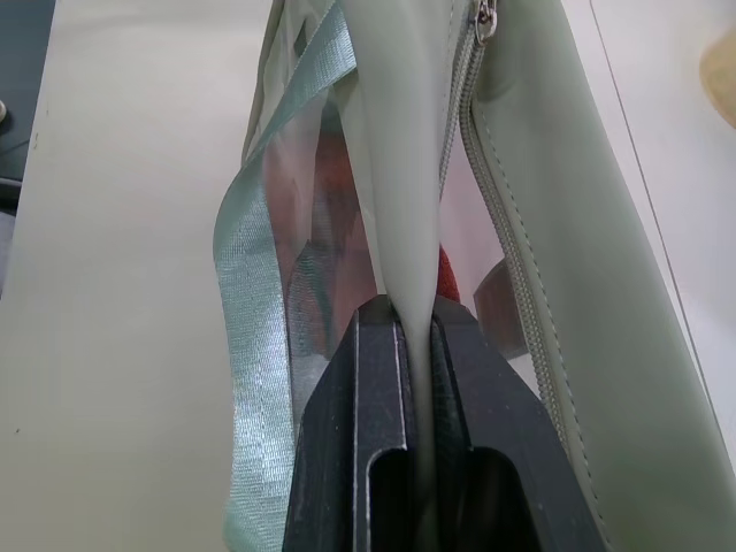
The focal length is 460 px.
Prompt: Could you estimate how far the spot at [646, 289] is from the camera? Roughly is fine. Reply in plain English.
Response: Close to 89 millimetres.

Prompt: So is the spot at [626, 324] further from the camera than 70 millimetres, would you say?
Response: yes

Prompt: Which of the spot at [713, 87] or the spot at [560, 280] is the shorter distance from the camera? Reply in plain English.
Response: The nearer one is the spot at [560, 280].

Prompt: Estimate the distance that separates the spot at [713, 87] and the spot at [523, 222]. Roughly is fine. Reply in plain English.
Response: I'd say 439 millimetres.

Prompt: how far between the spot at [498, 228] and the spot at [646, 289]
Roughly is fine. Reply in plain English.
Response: Looks like 32 millimetres.

